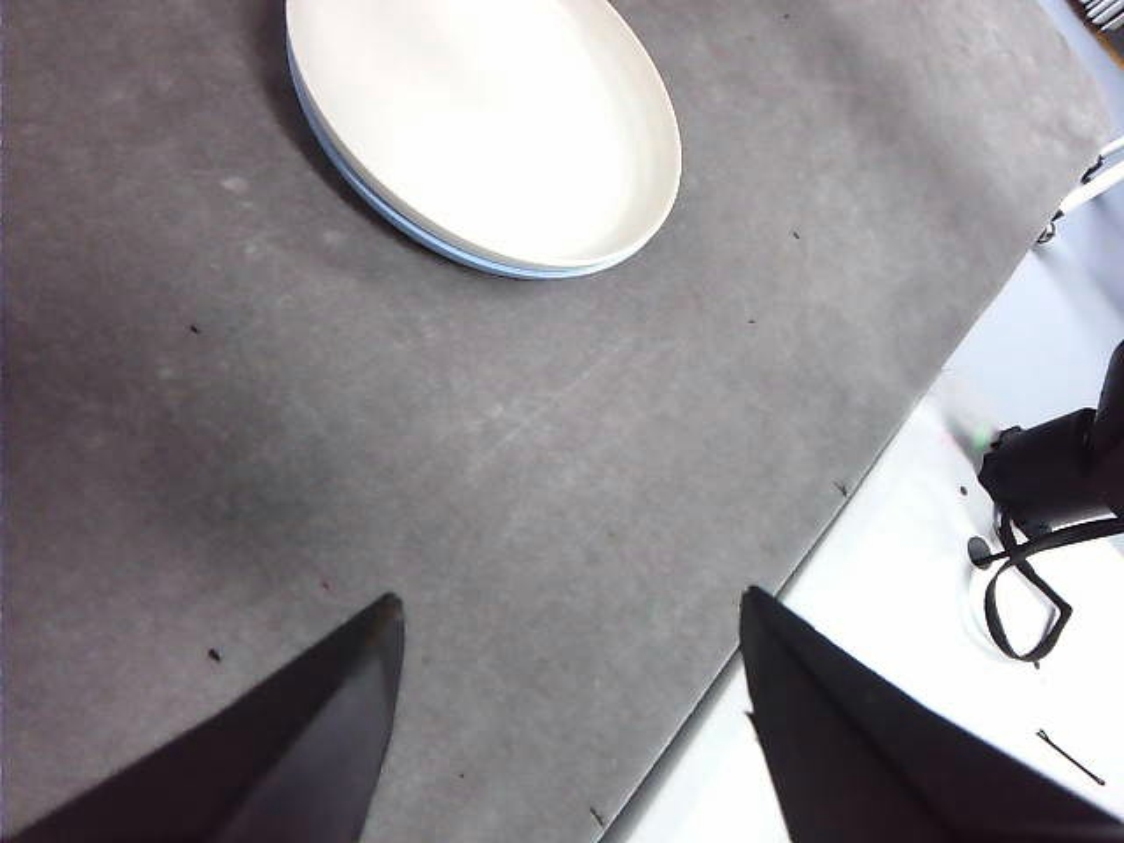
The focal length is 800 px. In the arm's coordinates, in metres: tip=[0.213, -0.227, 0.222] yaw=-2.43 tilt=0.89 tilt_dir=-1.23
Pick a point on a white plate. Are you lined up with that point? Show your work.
White plate: pixel (513, 127)
Going straight down, the gripper lands at: (351, 727)
Offset right in the picture: about 0.045 m
Offset up in the picture: about 0.290 m
Picture right, in the arm's axes = (cos(yaw), sin(yaw)) = (cos(-2.43), sin(-2.43)) = (-0.757, -0.653)
Picture up, in the arm's axes = (-sin(yaw), cos(yaw)) = (0.653, -0.757)
Move = offset right * picture right + offset up * picture up = 0.045 * (-0.757, -0.653) + 0.290 * (0.653, -0.757) = (0.155, -0.249) m
Target = tip + move = (0.213, -0.227) + (0.155, -0.249) = (0.368, -0.476) m
Length of the move = sqrt(0.155^2 + (-0.249)^2) = 0.293 m
Lined up (within 0.02 m)? 0.293 >= 0.02, so no
